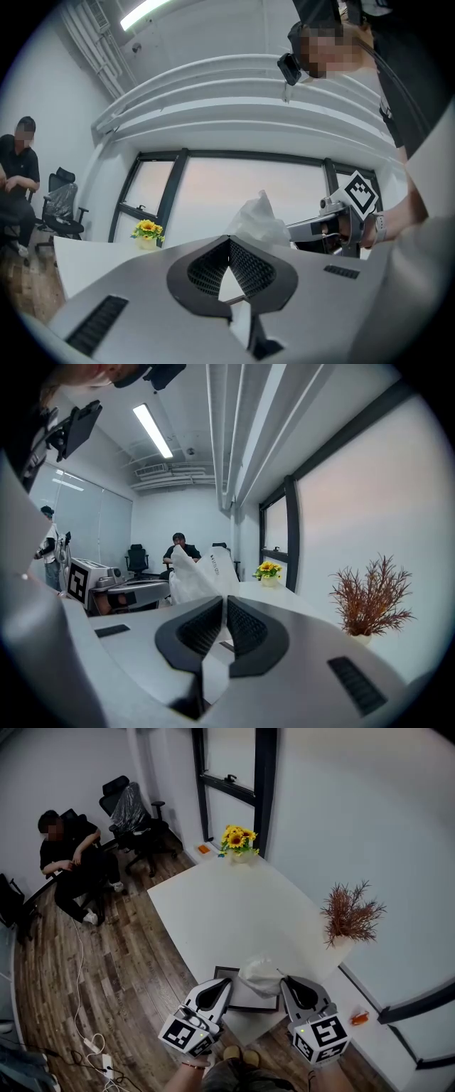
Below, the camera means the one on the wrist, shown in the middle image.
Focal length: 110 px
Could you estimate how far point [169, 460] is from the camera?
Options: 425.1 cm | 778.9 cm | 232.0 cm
232.0 cm
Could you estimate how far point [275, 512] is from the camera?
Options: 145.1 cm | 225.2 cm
145.1 cm
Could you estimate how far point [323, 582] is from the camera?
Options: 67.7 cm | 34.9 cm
67.7 cm
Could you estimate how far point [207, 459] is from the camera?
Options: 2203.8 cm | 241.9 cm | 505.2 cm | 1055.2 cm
241.9 cm
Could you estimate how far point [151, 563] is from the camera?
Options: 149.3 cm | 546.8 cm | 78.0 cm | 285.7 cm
285.7 cm
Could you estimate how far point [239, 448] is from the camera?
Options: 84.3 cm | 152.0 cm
84.3 cm
